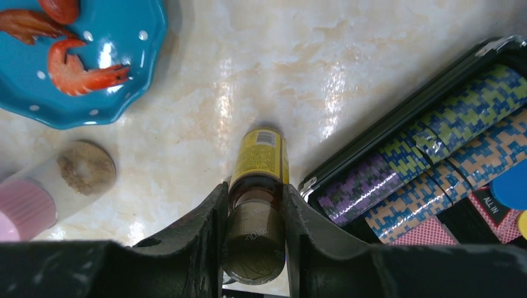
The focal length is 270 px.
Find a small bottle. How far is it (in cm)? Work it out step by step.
Location: (59, 185)
Edges: (36, 165), (65, 217)
Apparent span = √((65 − 36)² + (217 − 165)²) = 60 px
Real span ≈ 5.1 cm
Depth = focal length × real span / apparent span = 270 × 5.1 / 60 = 22.9 cm
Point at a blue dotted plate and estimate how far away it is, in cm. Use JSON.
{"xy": [121, 26], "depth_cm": 22.4}
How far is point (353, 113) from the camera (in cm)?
25.0
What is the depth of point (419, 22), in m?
0.221
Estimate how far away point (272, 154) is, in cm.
19.1
